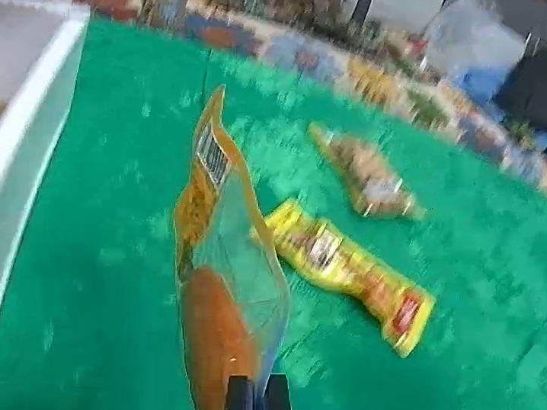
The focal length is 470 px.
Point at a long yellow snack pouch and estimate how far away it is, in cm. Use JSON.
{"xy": [323, 255], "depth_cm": 38.5}
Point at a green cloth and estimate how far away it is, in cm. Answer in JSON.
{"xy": [513, 396], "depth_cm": 38.8}
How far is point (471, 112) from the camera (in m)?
1.143
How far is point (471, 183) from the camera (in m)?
0.646
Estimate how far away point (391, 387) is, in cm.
34.0
